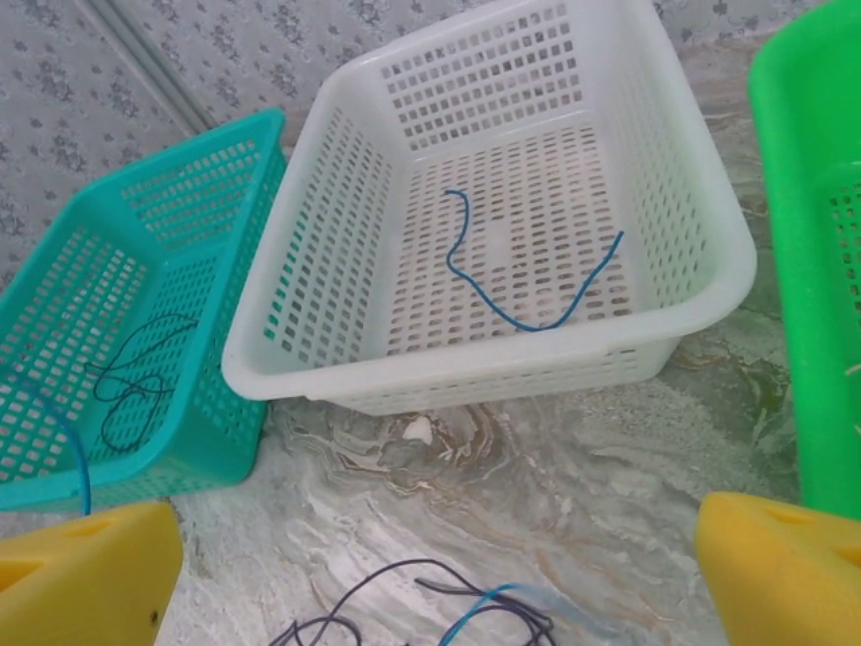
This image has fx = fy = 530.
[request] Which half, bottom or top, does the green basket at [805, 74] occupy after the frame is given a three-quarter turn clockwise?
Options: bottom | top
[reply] top
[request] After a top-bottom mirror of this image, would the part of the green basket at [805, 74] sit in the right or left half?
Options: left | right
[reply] right
